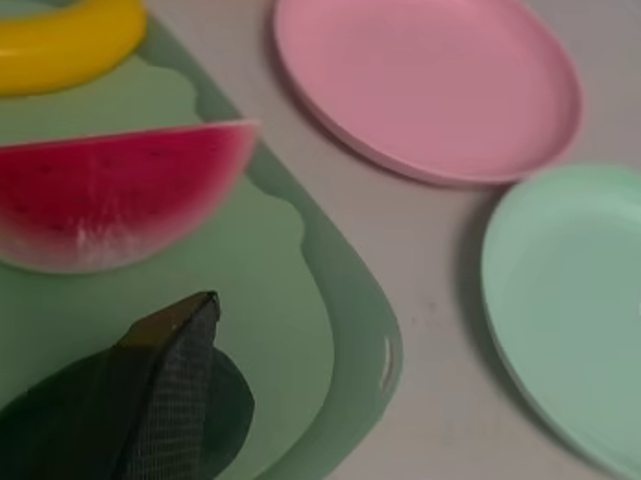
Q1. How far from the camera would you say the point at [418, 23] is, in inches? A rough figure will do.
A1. 19 inches

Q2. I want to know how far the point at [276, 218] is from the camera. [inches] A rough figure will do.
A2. 15 inches

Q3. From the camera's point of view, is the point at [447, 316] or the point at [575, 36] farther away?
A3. the point at [575, 36]

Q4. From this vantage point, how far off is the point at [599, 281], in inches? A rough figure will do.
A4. 15 inches

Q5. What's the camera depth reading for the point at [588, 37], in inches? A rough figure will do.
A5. 21 inches

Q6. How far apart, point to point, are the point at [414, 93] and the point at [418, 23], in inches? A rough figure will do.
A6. 3 inches

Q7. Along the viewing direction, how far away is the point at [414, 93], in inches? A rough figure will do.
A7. 18 inches

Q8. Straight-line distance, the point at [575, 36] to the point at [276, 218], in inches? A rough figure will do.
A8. 11 inches

